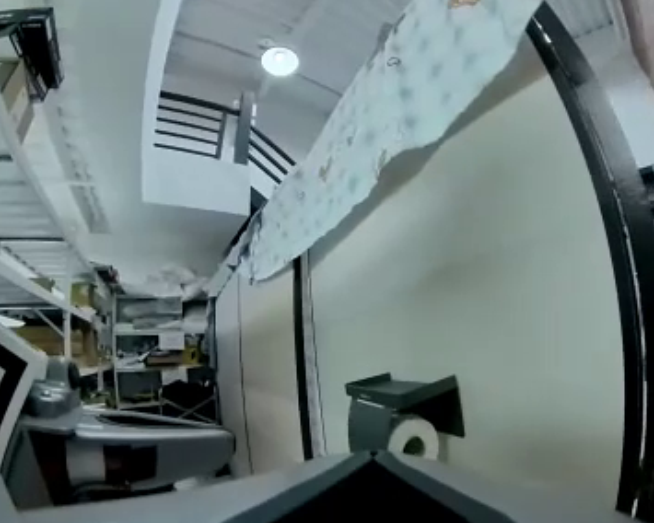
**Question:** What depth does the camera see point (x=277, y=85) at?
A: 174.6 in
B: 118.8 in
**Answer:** A: 174.6 in

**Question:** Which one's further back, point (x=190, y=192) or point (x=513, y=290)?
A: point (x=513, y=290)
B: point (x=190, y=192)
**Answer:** B: point (x=190, y=192)

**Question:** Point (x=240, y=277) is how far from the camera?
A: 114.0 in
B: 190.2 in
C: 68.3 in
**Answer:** C: 68.3 in

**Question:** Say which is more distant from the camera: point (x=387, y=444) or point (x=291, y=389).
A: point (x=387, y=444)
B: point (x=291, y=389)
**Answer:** B: point (x=291, y=389)

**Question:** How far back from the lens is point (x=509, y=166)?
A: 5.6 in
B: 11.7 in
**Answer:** B: 11.7 in

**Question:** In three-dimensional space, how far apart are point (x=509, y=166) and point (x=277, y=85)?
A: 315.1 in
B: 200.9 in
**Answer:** B: 200.9 in

